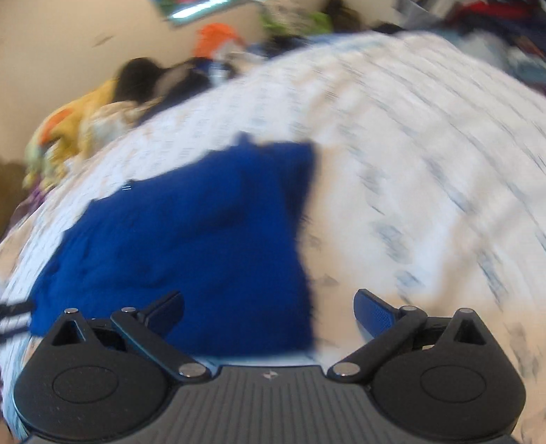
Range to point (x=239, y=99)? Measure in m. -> Around 0.534 meters
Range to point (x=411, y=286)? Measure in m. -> Around 0.144 meters
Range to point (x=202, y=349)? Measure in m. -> Around 0.157 meters
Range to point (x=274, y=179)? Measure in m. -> Around 0.250 meters
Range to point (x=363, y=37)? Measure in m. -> Around 0.602 meters
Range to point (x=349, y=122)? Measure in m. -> Around 0.303 meters
